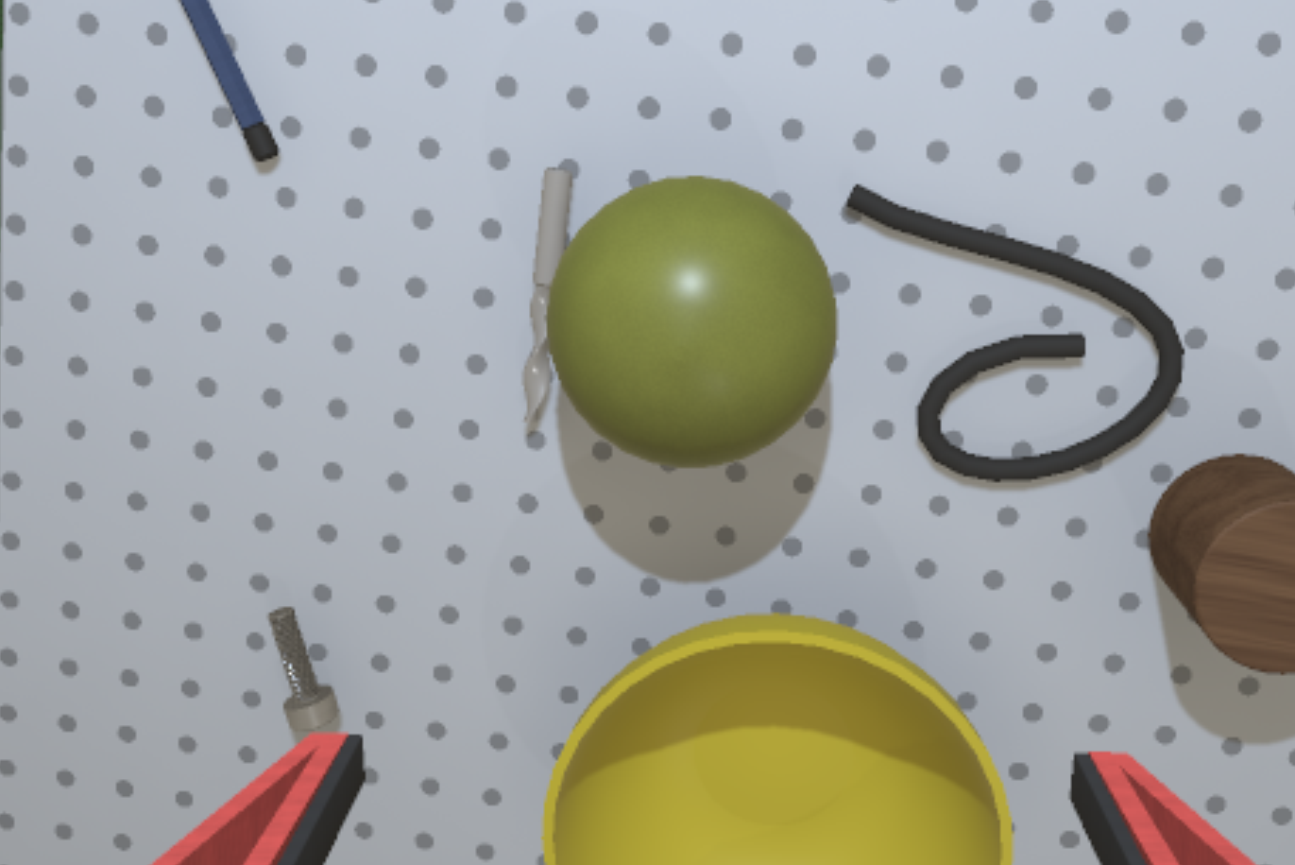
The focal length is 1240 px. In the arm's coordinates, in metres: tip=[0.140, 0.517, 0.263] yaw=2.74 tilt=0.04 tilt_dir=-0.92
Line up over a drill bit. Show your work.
Drill bit: pixel (542, 268)
Where the gripper would land: (748, 339)
Error right in the image: about -0.058 m
Error up in the image: about 0.006 m
Image right, in the arm's axes = (cos(yaw), sin(yaw)) = (cos(2.74), sin(2.74)) = (-0.920, 0.391)
Image up, in the arm's axes = (-sin(yaw), cos(yaw)) = (-0.391, -0.920)
Move = error right * image right + error up * image up = -0.058 * (-0.920, 0.391) + 0.006 * (-0.391, -0.920) = (0.051, -0.028) m
Target = tip + move = (0.140, 0.517) + (0.051, -0.028) = (0.191, 0.489) m
Length of the move = sqrt(0.051^2 + (-0.028)^2) = 0.058 m
Already lined up (within 0.02 m)? 0.058 >= 0.02, so no
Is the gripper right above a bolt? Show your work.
Bolt: pixel (301, 679)
Where the gripper would land: (748, 339)
Error right in the image: about -0.132 m
Error up in the image: about -0.120 m
Image right, in the arm's axes = (cos(yaw), sin(yaw)) = (cos(2.74), sin(2.74)) = (-0.920, 0.391)
Image up, in the arm's axes = (-sin(yaw), cos(yaw)) = (-0.391, -0.920)
Move = error right * image right + error up * image up = -0.132 * (-0.920, 0.391) + (-0.120) * (-0.391, -0.920) = (0.168, 0.059) m
Target = tip + move = (0.140, 0.517) + (0.168, 0.059) = (0.308, 0.576) m
Length of the move = sqrt(0.168^2 + 0.059^2) = 0.178 m
Lined up (within 0.02 m)? 0.178 >= 0.02, so no
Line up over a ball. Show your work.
Ball: pixel (692, 321)
Where the gripper would land: (748, 339)
Error right in the image: about -0.013 m
Error up in the image: about 0.004 m
Image right, in the arm's axes = (cos(yaw), sin(yaw)) = (cos(2.74), sin(2.74)) = (-0.920, 0.391)
Image up, in the arm's axes = (-sin(yaw), cos(yaw)) = (-0.391, -0.920)
Move = error right * image right + error up * image up = -0.013 * (-0.920, 0.391) + 0.004 * (-0.391, -0.920) = (0.010, -0.009) m
Target = tip + move = (0.140, 0.517) + (0.010, -0.009) = (0.150, 0.508) m
Length of the move = sqrt(0.010^2 + (-0.009)^2) = 0.013 m
Already lined up (within 0.02 m)? 0.013 < 0.02, so yes
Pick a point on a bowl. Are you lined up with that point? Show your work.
Bowl: pixel (777, 832)
Where the gripper would land: (748, 339)
Error right in the image: about 0.012 m
Error up in the image: about -0.167 m
Image right, in the arm's axes = (cos(yaw), sin(yaw)) = (cos(2.74), sin(2.74)) = (-0.920, 0.391)
Image up, in the arm's axes = (-sin(yaw), cos(yaw)) = (-0.391, -0.920)
Move = error right * image right + error up * image up = 0.012 * (-0.920, 0.391) + (-0.167) * (-0.391, -0.920) = (0.054, 0.158) m
Target = tip + move = (0.140, 0.517) + (0.054, 0.158) = (0.194, 0.675) m
Length of the move = sqrt(0.054^2 + 0.158^2) = 0.167 m
Lined up (within 0.02 m)? 0.167 >= 0.02, so no
